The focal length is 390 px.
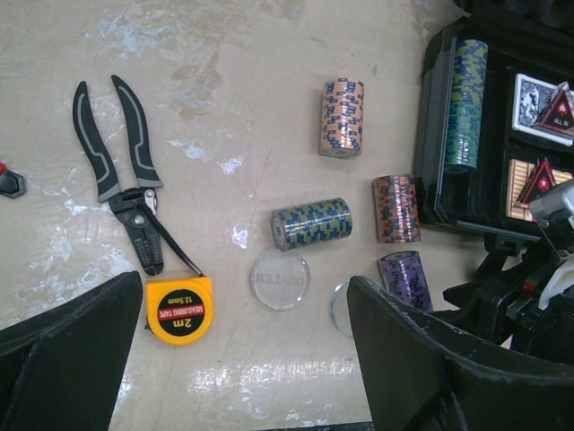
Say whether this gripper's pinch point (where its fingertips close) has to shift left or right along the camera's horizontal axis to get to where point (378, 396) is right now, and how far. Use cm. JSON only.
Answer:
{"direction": "right", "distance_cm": 4.2}

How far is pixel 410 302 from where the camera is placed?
0.381 metres

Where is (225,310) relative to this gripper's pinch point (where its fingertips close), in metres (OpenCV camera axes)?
(-0.041, 0.063, 0.211)

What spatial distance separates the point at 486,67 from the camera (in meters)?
0.454

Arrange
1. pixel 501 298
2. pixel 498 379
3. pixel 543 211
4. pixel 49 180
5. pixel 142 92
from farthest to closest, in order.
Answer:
pixel 142 92 > pixel 49 180 > pixel 501 298 > pixel 543 211 > pixel 498 379

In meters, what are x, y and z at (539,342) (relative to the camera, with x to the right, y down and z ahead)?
(0.170, 0.086, 0.269)

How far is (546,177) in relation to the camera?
448mm

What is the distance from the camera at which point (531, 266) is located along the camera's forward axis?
0.965 ft

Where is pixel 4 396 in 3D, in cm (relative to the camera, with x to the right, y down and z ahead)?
(-5.1, 3.2, 6.5)

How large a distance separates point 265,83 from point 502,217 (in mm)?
295

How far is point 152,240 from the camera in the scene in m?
0.333

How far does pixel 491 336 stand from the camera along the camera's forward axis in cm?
27.5

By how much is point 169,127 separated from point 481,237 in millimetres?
366

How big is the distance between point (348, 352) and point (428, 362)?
33.7 centimetres

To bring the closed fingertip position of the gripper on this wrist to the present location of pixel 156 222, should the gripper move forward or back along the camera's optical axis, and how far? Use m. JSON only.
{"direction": "forward", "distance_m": 0.186}

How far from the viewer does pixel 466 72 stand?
0.410 metres

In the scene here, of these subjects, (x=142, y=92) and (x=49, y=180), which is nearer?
(x=49, y=180)

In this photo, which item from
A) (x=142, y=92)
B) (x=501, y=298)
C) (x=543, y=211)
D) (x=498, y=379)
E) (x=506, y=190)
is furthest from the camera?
(x=506, y=190)

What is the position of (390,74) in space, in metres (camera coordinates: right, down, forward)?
(0.113, -0.154, 0.432)

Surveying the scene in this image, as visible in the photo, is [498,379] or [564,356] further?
[564,356]

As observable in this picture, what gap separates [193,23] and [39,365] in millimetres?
360

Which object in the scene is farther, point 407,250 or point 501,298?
point 407,250

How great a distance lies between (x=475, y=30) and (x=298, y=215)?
27.3 centimetres

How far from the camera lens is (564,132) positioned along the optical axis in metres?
0.466

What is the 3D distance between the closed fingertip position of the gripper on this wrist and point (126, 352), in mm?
48

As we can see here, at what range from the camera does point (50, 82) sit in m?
0.319

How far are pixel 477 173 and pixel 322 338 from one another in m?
0.256
